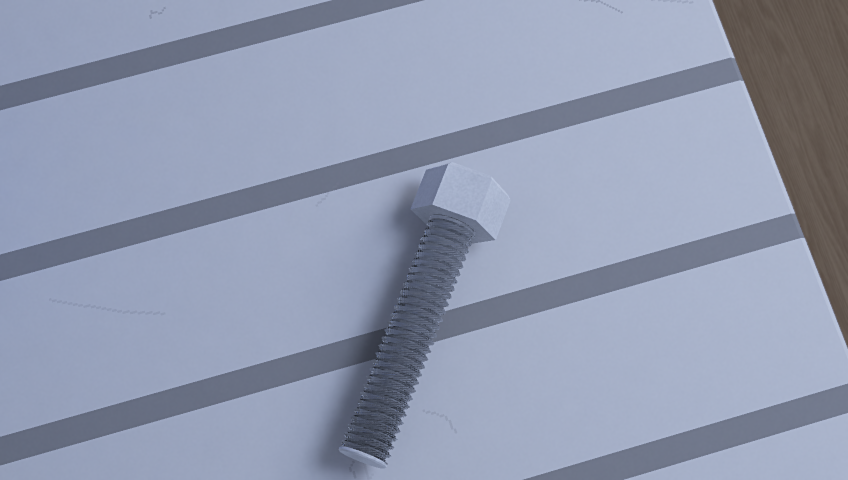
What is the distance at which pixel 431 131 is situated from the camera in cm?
45.0

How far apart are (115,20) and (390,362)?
0.510 ft

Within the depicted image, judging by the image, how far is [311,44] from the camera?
0.459 meters

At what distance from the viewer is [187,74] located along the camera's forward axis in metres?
0.455

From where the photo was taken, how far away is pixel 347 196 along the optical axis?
443 millimetres

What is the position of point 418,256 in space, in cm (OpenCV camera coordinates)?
(-0.2, 0.5, 42.4)

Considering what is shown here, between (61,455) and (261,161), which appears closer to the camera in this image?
(61,455)

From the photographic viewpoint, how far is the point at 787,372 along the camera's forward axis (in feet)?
1.405

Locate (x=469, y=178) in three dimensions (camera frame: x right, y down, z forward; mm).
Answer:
(14, -19, 419)

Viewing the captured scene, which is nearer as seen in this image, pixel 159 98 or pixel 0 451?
pixel 0 451

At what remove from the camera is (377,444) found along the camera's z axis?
0.403 meters

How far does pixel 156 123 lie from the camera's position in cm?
45.0

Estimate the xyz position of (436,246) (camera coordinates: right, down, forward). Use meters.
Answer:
(0.004, 0.002, 0.420)

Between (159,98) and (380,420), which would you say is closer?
(380,420)

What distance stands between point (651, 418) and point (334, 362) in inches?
3.98

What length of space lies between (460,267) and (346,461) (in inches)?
2.75

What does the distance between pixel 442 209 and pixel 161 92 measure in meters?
0.108

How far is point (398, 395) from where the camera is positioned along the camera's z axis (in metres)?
0.407

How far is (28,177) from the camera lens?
44.4 centimetres

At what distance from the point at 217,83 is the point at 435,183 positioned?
0.286 ft

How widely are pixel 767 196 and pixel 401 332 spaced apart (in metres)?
0.131
